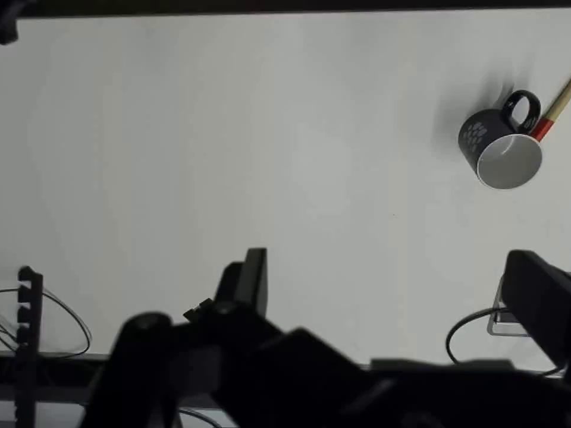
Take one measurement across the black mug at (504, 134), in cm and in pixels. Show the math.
Actual size ≈ 11.5 cm
Edge pixels: (490, 108), (529, 179)
Size in the image = sqrt((529 - 490)^2 + (179 - 108)^2) = 81 px
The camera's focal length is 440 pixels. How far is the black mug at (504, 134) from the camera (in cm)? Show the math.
Distance from the camera = focal length * actual size / size in the image = 440 * 11.5 / 81 = 62.5 cm
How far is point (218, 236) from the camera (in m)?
0.79
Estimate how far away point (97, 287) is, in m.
0.88
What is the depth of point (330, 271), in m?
0.81
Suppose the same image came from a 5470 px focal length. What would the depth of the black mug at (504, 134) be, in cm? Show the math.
Distance from the camera = focal length * actual size / size in the image = 5470 * 11.5 / 81 = 776.6 cm
